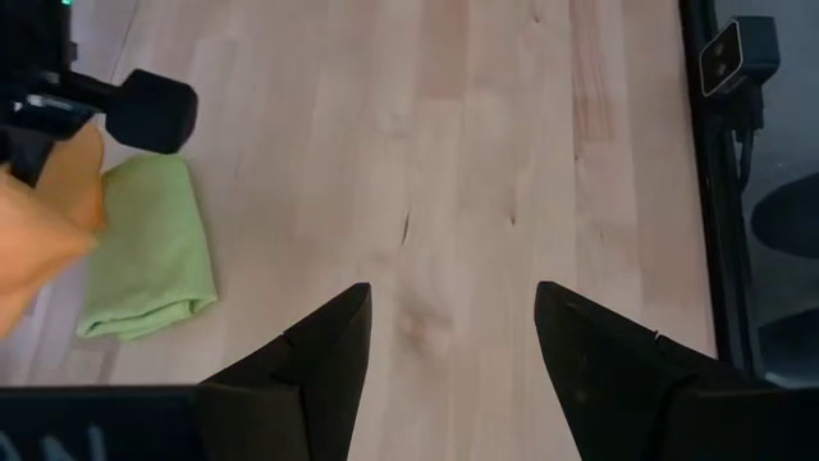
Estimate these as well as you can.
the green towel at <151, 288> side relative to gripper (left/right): left
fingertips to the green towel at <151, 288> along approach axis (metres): 0.209
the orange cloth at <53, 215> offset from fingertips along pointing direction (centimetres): 14.9
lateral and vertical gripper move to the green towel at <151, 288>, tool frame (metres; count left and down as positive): (0.228, 0.103)
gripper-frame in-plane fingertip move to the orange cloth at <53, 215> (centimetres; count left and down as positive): (23.7, 2.1)
